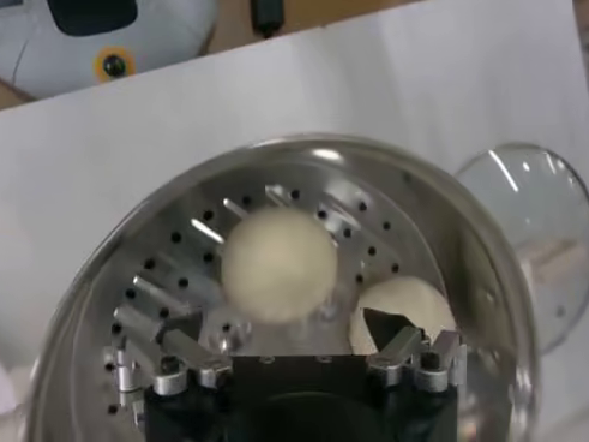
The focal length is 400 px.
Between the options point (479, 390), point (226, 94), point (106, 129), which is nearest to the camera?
point (479, 390)

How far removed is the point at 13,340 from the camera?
0.345 m

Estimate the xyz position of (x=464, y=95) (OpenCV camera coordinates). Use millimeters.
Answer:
(211, -155, 507)

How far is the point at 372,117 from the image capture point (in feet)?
1.523

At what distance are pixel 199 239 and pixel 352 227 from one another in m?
0.112

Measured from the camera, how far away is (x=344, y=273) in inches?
11.62

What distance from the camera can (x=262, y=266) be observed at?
0.230 m

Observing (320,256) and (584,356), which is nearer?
(320,256)

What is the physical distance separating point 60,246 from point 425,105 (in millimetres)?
431

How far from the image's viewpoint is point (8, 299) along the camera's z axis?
34.3 cm

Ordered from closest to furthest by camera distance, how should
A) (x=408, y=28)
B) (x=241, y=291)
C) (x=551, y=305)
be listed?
(x=241, y=291) < (x=408, y=28) < (x=551, y=305)

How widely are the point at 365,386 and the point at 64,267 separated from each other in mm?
322

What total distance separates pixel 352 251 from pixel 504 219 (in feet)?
1.075

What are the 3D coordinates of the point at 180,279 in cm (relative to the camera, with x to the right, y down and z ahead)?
(-7.5, 3.8, 25.4)

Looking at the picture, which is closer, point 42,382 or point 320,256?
point 42,382

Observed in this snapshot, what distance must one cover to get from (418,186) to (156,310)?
18.7 cm

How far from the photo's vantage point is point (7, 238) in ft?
1.120

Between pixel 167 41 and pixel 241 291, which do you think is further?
pixel 167 41

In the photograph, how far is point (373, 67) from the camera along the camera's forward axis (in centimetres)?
46.4

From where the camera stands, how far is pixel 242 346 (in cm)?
26.8

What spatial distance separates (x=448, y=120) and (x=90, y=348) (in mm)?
457

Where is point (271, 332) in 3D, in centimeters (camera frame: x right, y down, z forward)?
(-1.6, 7.8, 27.6)

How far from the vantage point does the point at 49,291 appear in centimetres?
35.4
